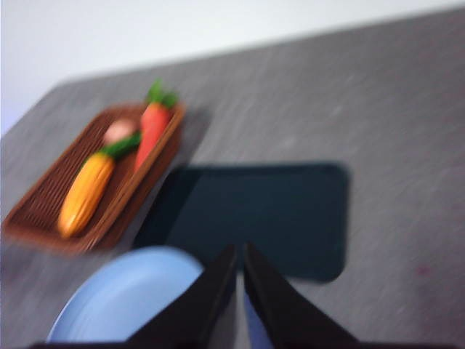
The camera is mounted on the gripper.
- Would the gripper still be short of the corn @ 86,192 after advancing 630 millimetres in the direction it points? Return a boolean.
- false
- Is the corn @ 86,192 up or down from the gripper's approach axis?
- Shift down.
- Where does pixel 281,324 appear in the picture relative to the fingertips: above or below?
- Pixel 281,324 appears below the fingertips in the picture.
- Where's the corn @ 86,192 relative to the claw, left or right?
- Looks like left.
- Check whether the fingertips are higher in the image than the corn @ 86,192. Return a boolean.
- False.
